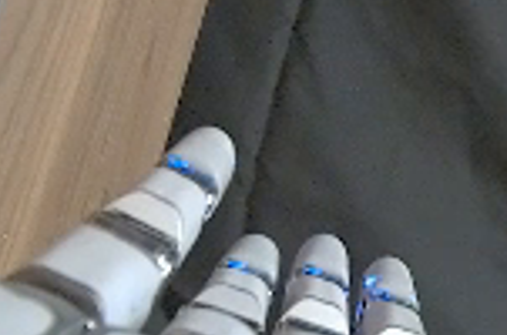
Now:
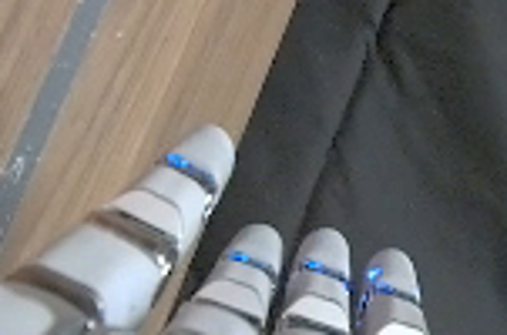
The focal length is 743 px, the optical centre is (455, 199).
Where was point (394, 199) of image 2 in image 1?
[361, 87]
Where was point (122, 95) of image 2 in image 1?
out of view
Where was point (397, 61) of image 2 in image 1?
out of view
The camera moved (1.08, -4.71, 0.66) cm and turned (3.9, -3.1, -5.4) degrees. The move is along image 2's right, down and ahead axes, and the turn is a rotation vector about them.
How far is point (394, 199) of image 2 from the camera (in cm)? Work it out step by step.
In image 1: (361, 87)
Lens distortion: small, but non-square pixels can throw off triangulation
Depth by eye ≈ 53.5 cm
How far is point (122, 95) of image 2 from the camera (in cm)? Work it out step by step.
In image 1: out of view, so can't triangulate
Depth by eye ≈ 28.1 cm
